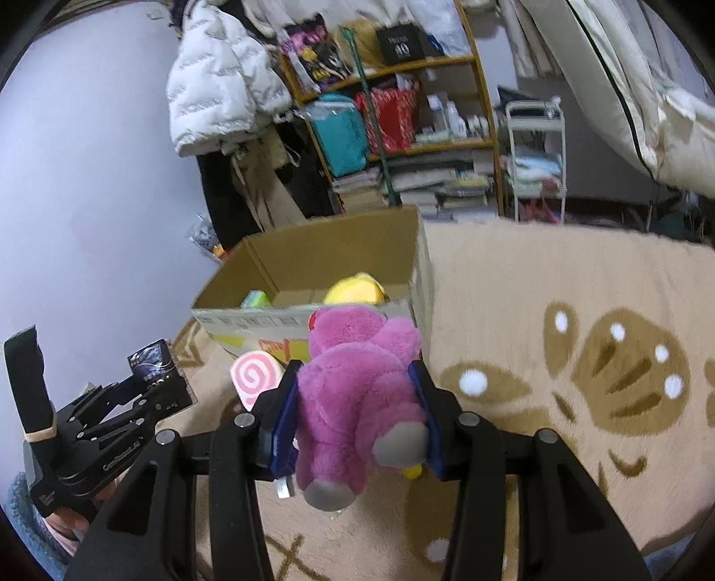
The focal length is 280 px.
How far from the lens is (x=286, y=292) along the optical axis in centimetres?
42.2

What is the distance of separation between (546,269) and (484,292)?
0.337ft

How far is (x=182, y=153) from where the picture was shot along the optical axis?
66.4cm

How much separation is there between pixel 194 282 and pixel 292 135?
825mm

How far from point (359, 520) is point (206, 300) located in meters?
0.284

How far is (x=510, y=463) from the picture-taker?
0.062 meters

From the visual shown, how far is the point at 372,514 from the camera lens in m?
0.178

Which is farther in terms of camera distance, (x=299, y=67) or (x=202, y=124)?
(x=299, y=67)

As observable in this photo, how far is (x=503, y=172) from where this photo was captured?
2.703 feet

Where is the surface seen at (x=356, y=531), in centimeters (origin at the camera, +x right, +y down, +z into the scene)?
(0.0, 19.6, 16.8)

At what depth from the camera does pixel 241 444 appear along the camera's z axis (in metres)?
0.065

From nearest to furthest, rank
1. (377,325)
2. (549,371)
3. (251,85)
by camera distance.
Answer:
(377,325)
(549,371)
(251,85)

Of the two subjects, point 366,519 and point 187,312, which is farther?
point 187,312

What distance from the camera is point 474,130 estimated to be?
83.1cm

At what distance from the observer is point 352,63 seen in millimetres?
759

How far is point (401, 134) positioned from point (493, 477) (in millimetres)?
1044

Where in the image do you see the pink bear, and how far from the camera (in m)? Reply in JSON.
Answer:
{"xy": [358, 385], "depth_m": 0.098}

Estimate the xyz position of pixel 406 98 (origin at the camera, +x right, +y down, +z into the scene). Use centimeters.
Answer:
(17.8, -70.5, 78.7)
